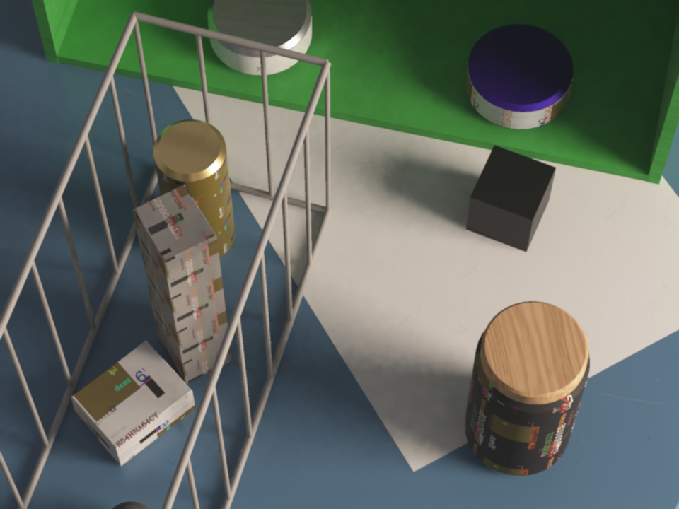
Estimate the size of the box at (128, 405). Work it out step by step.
Actual size ~ 7.4 cm
Opposite edges: (93, 433), (173, 371)
Apparent size = sqrt((173 - 93)**2 + (433 - 371)**2) = 101 px
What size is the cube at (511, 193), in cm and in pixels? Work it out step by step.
Actual size ~ 7.1 cm
Opposite edges: (494, 240), (525, 156)
Apparent size = sqrt((525 - 494)**2 + (240 - 156)**2) = 90 px
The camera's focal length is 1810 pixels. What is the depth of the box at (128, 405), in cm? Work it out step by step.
Depth = focal length * actual size / apparent size = 1810 * 7.4 / 101 = 132.6 cm
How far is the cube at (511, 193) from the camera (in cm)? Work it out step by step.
Depth = focal length * actual size / apparent size = 1810 * 7.1 / 90 = 142.8 cm
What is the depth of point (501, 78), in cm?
145.0
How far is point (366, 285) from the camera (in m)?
1.413
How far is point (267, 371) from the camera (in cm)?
136.0
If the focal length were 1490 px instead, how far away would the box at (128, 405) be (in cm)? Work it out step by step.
Depth = focal length * actual size / apparent size = 1490 * 7.4 / 101 = 109.2 cm
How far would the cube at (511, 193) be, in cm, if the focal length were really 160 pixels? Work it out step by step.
Depth = focal length * actual size / apparent size = 160 * 7.1 / 90 = 12.6 cm
